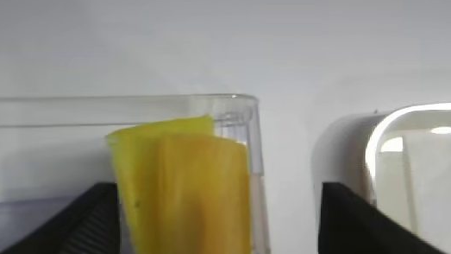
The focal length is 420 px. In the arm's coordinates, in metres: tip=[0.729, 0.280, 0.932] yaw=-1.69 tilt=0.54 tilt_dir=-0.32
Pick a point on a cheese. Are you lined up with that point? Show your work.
Cheese: pixel (189, 220)
Where the gripper would land: (208, 204)
Offset right in the picture ≈ -0.007 m
Offset up in the picture ≈ -0.006 m
Picture right, in the arm's axes = (cos(yaw), sin(yaw)) = (cos(-1.69), sin(-1.69)) = (-0.119, -0.993)
Picture up, in the arm's axes = (-sin(yaw), cos(yaw)) = (0.993, -0.119)
Move = offset right × picture right + offset up × picture up = -0.007 × (-0.119, -0.993) + (-0.006) × (0.993, -0.119) = (-0.005, 0.008) m
Goal = tip + move = (0.729, 0.280) + (-0.005, 0.008) = (0.724, 0.288) m
Length of the move = √((-0.005)² + 0.008²) = 0.009 m
Lined up (within 0.02 m)? 0.009 < 0.02, so yes
